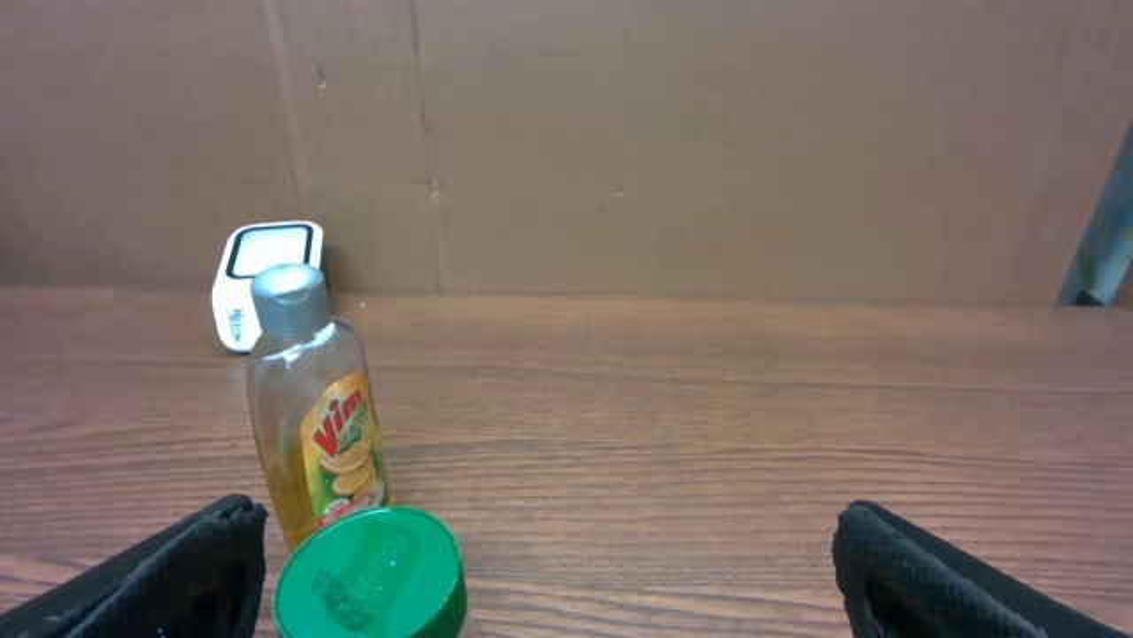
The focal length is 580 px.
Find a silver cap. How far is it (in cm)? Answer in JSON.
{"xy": [289, 286], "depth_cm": 25.1}
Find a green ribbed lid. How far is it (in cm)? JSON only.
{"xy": [372, 578], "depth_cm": 20.6}
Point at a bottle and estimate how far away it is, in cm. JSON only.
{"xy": [308, 380], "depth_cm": 26.2}
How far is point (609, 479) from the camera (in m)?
0.372
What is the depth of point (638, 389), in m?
0.467
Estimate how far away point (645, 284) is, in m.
0.628
